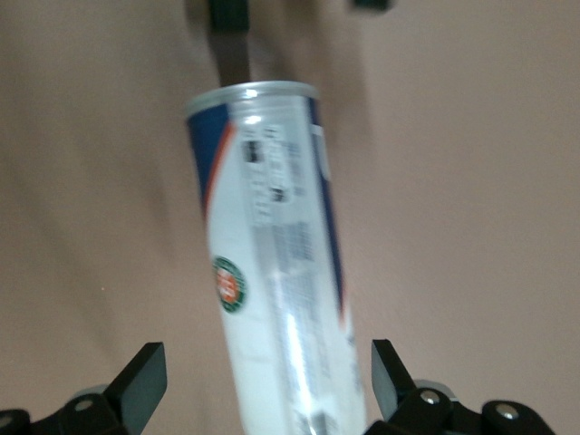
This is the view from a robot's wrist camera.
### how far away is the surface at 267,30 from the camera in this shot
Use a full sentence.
The surface at 267,30 lies at roughly 23.4 cm from the camera.

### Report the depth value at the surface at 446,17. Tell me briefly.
The depth of the surface at 446,17 is 23.8 cm.

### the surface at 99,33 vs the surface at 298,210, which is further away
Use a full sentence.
Comparing the surface at 298,210 and the surface at 99,33, the more distant object is the surface at 99,33.

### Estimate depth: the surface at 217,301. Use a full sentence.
The surface at 217,301 appears at a camera distance of 24.5 cm.

